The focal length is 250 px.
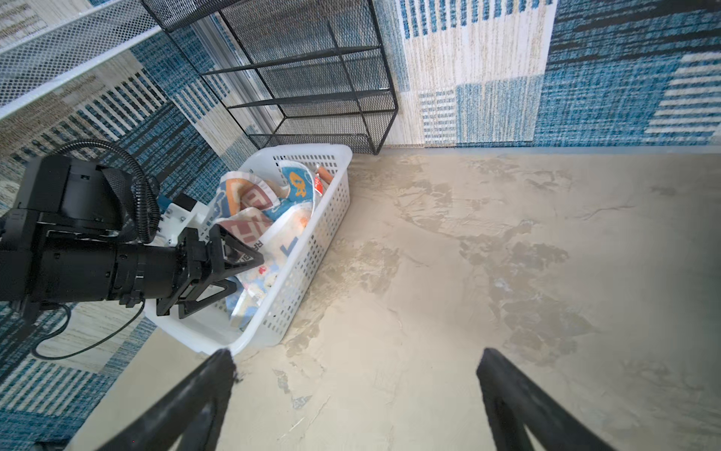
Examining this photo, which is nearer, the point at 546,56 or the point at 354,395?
the point at 354,395

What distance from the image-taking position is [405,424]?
0.276m

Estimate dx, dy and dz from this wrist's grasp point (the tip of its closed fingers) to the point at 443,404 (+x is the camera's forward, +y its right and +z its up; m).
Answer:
(0.180, 0.095, -0.134)

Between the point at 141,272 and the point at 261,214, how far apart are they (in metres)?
0.220

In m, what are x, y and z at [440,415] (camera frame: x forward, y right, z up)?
(0.270, 0.089, -0.192)

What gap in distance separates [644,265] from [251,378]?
0.513 meters

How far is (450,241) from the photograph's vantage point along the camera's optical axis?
0.388m

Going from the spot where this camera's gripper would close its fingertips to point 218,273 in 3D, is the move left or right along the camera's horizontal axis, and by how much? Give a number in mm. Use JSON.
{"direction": "left", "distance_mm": 158}

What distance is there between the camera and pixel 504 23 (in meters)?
0.365

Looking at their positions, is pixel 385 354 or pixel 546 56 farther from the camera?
pixel 546 56

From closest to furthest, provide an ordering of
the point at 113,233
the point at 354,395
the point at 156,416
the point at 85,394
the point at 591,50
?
the point at 156,416
the point at 113,233
the point at 354,395
the point at 591,50
the point at 85,394

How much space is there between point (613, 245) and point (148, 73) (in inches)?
31.79

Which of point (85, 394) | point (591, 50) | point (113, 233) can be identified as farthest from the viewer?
point (85, 394)

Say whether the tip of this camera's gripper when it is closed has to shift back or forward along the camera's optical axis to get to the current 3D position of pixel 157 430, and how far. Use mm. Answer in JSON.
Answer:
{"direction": "back", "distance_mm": 33}

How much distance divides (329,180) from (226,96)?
387 mm

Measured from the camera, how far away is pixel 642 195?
0.332 metres

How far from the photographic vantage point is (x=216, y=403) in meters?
0.084

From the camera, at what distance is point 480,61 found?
411mm

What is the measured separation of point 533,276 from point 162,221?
479mm

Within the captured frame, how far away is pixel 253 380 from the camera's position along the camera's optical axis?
36.4 centimetres

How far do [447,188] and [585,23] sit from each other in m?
0.261

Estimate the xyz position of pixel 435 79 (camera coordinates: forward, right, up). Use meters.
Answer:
(0.460, 0.144, 0.242)

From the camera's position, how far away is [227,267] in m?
0.306

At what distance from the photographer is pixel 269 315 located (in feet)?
1.073

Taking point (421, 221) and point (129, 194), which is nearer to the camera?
point (129, 194)

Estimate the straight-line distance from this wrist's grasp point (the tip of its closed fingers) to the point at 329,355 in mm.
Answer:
283

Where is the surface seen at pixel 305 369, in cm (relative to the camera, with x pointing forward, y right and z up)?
(34.8, -7.0, -18.9)
